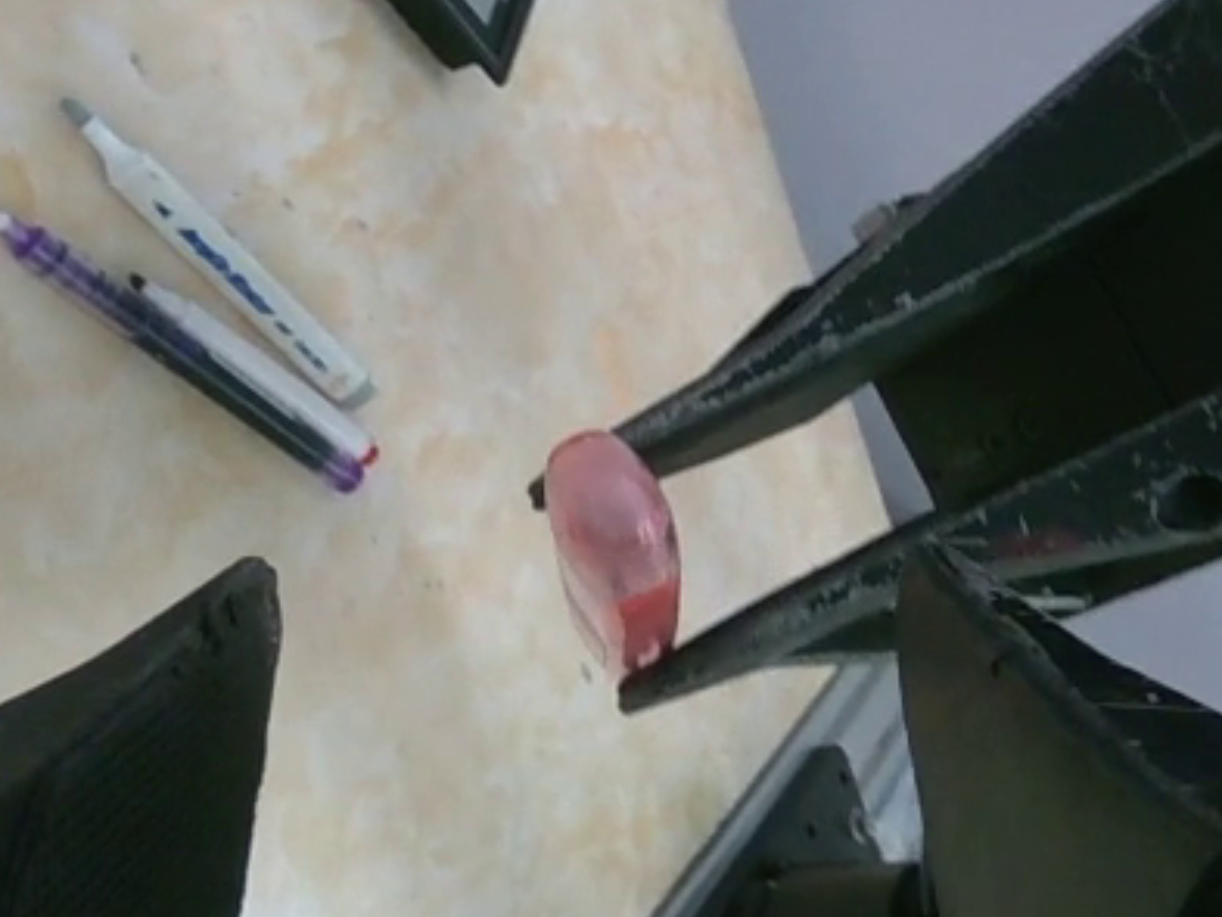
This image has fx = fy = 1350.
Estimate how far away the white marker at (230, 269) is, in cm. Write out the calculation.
True span ~ 10.9 cm
Opposite edges: (62, 101), (361, 400)
Span in the image = sqrt((361 - 62)**2 + (400 - 101)**2) = 423 px
Depth = focal length * true span / span in the image = 1350 * 10.9 / 423 = 34.8 cm
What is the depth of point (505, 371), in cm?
44.9
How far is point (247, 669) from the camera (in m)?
0.131
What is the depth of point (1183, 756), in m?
0.088
